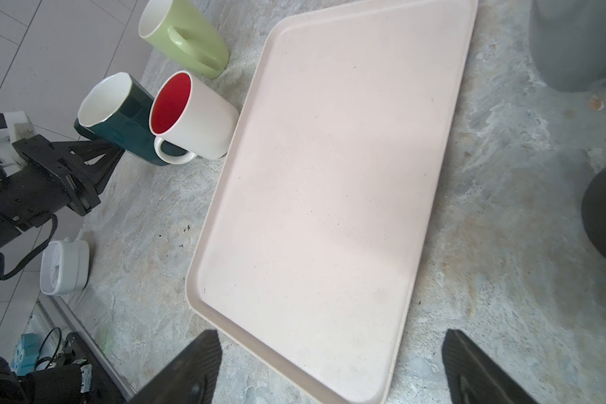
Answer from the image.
The Euclidean distance from the gripper fingertips to the pink tray at pixel column 303, row 271 is 18cm.
The TCP reaches the white mug at pixel column 194, row 119 after a tool-frame translation of 18cm left, 2cm up and 27cm forward.
